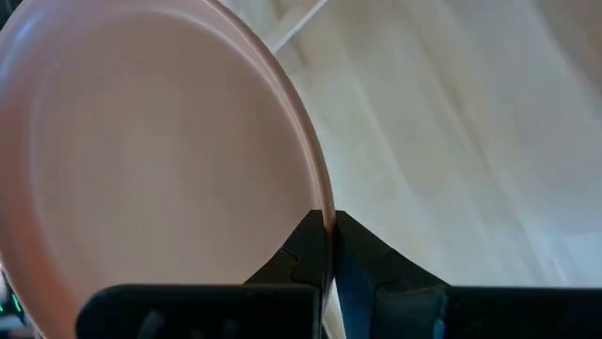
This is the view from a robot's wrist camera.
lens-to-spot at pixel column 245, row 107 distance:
0.117 m
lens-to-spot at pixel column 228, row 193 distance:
0.129 m
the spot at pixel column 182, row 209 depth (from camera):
0.140 m
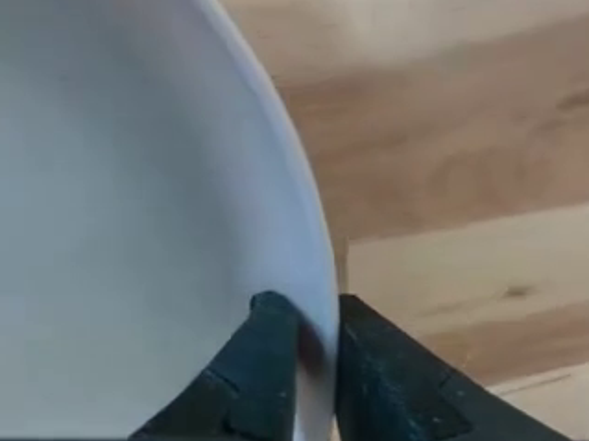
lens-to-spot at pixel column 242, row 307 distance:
0.110 m
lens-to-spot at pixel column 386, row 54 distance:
0.099 m
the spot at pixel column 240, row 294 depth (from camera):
0.110 m
